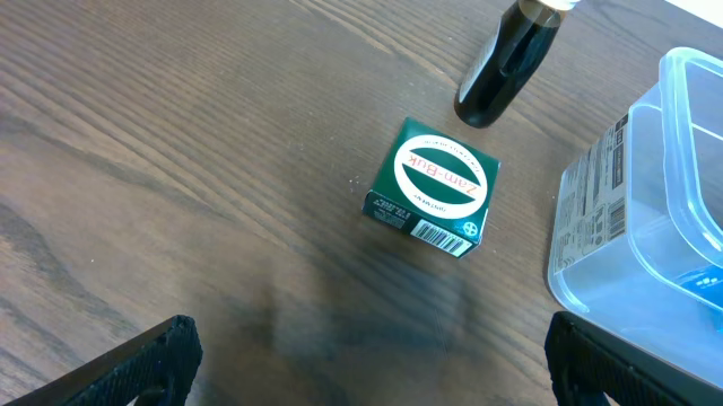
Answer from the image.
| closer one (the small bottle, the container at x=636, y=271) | the container |
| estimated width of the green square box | 2.5 inches |
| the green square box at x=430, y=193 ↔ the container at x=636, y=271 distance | 3.9 inches |
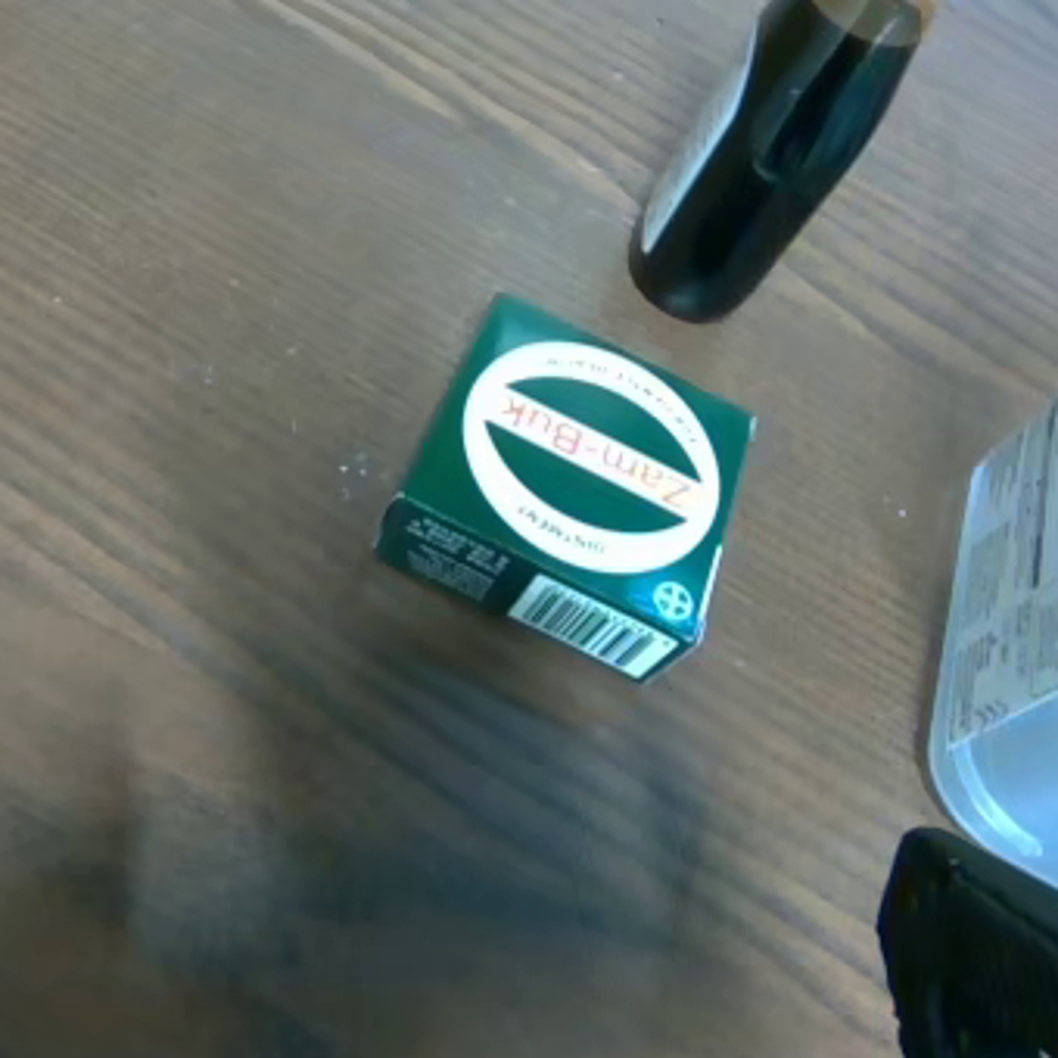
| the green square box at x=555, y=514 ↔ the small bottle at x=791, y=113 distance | 4.1 inches |
